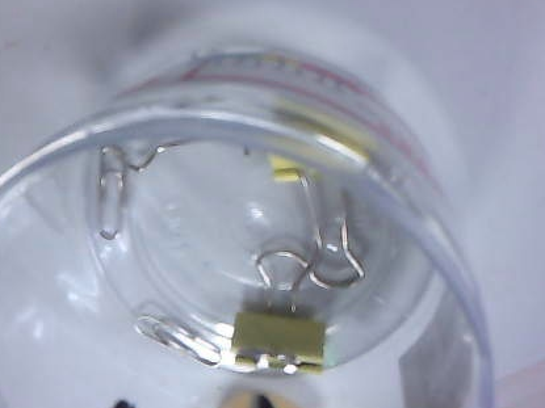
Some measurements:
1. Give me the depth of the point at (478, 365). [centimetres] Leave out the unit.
17.2
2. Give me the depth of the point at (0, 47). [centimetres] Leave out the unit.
15.1
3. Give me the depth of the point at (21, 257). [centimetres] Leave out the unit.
17.8
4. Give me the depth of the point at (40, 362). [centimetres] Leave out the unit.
19.3
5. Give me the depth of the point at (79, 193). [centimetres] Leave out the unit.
16.6
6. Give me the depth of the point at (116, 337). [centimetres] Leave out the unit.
18.5
